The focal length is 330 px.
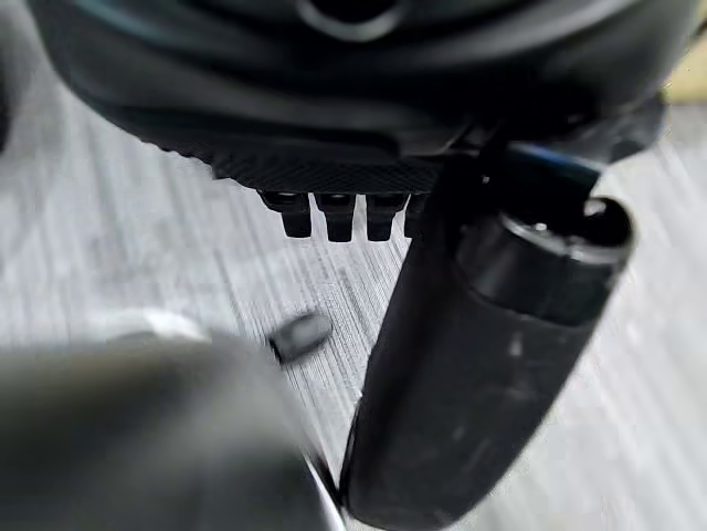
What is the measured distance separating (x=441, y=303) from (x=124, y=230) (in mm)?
728

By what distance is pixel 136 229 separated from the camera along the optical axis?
0.612 metres

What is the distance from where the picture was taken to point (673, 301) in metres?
0.882

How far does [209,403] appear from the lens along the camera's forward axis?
0.114 metres

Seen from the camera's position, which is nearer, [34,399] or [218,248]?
[34,399]

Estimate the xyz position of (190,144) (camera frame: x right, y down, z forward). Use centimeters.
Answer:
(-3.4, -2.5, 6.4)

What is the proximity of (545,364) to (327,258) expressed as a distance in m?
0.640

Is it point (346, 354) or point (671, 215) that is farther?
point (671, 215)

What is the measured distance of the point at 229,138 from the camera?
60mm

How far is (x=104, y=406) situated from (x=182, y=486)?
0.105 ft

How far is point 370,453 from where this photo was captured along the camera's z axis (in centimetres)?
7.0

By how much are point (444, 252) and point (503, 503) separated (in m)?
0.717

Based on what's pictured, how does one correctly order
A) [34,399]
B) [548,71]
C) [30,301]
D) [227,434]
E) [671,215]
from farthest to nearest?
[671,215]
[30,301]
[227,434]
[34,399]
[548,71]

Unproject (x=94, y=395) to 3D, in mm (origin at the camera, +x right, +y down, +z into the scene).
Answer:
(-80, 34, 96)

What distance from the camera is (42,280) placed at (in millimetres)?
557

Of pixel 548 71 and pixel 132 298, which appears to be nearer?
pixel 548 71

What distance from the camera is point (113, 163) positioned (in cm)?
64.0

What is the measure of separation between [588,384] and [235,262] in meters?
0.774

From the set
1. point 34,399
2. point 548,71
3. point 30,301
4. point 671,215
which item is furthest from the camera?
point 671,215

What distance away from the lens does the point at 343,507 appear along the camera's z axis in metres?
0.092

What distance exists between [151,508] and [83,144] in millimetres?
810

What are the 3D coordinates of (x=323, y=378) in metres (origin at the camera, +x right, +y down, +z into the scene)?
(-0.085, 0.182, 0.599)

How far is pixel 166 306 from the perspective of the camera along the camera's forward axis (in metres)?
0.582
